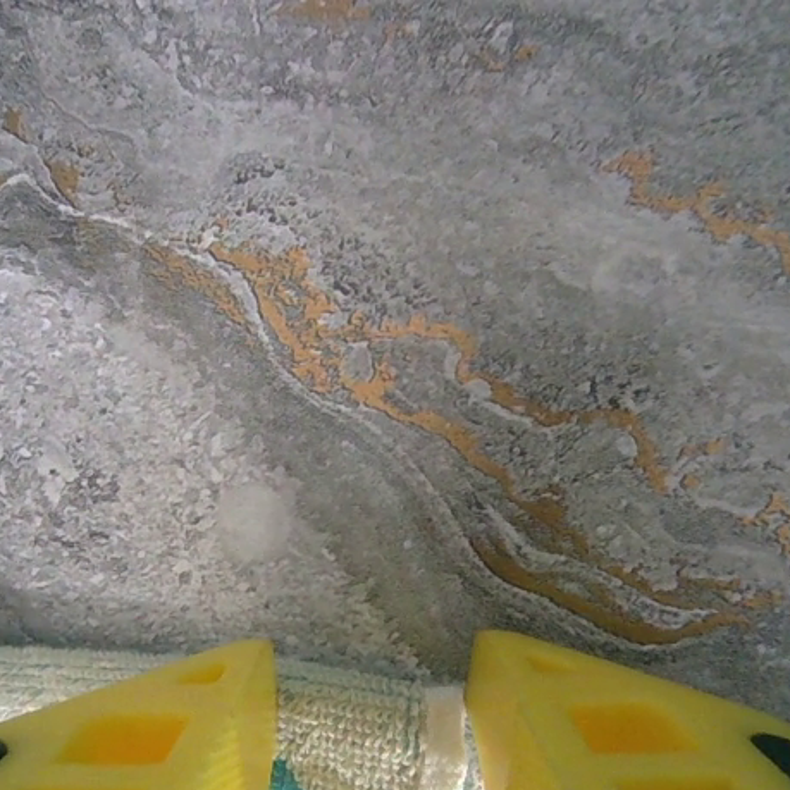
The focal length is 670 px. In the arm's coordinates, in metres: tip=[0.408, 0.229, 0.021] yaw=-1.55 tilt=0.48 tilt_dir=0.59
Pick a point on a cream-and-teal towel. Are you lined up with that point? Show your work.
Cream-and-teal towel: pixel (370, 747)
Going straight down, the gripper lands at: (382, 661)
Error right in the picture ≈ 0.001 m
Error up in the picture ≈ -0.009 m
Picture right, in the arm's axes = (cos(yaw), sin(yaw)) = (cos(-1.55), sin(-1.55)) = (0.021, -1.000)
Picture up, in the arm's axes = (-sin(yaw), cos(yaw)) = (1.000, 0.021)
Move = error right × picture right + error up × picture up = 0.001 × (0.021, -1.000) + (-0.009) × (1.000, 0.021) = (-0.009, -0.001) m
Target = tip + move = (0.408, 0.229) + (-0.009, -0.001) = (0.399, 0.228) m
Length of the move = √((-0.009)² + (-0.001)²) = 0.009 m
Lined up (within 0.02 m)? 0.009 < 0.02, so yes
